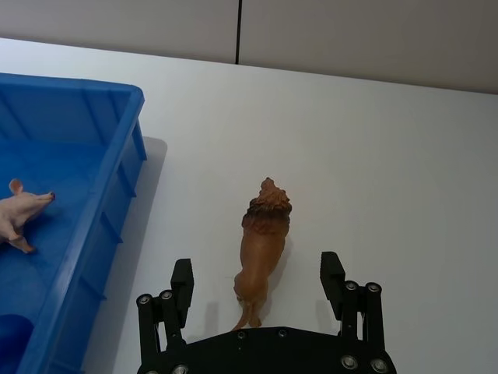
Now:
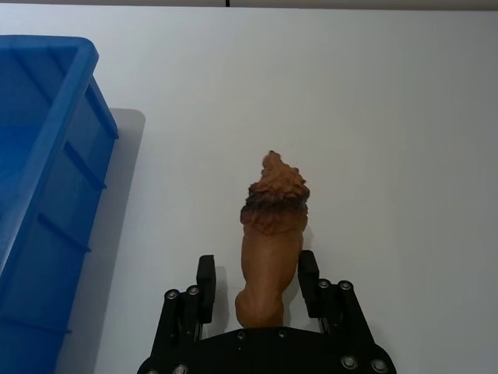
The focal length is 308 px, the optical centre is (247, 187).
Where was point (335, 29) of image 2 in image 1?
[321, 90]
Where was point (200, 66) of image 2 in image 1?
[213, 110]
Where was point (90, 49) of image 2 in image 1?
[140, 95]
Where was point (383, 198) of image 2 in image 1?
[348, 221]
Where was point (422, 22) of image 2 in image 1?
[388, 91]
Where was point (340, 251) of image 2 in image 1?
[312, 257]
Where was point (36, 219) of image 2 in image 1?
[102, 210]
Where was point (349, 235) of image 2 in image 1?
[320, 247]
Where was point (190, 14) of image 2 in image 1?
[207, 67]
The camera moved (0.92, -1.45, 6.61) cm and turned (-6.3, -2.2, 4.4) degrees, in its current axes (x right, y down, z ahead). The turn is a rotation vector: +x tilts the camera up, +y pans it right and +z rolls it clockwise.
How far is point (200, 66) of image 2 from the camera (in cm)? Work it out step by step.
Same point in image 1: (213, 110)
Lens distortion: small
Without the rotation = (213, 110) rotated by (6.3, 2.2, -4.4) degrees = (217, 76)
Shift in x = 217 − 200 = 17 px
Pixels from centre = 217 − 247 = -30 px
Depth = (focal length × move right − pixels from centre × move ahead) ÷ shift = (308 × 0.92 − (-30) × 6.61) ÷ 17 = (283.36 − (-198.3)) ÷ 17 = 481.66 ÷ 17 = 28.3 cm
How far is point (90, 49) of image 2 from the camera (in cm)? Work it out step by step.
Same point in image 1: (140, 95)
Lens distortion: small
Without the rotation = (140, 95) rotated by (6.3, 2.2, -4.4) degrees = (141, 67)
Shift in x = 141 − 90 = 51 px
Pixels from centre = 141 − 247 = -106 px
Depth = (focal length × move right − pixels from centre × move ahead) ÷ shift = (308 × 0.92 − (-106) × 6.61) ÷ 51 = (283.36 − (-700.66)) ÷ 51 = 984.02 ÷ 51 = 19.3 cm
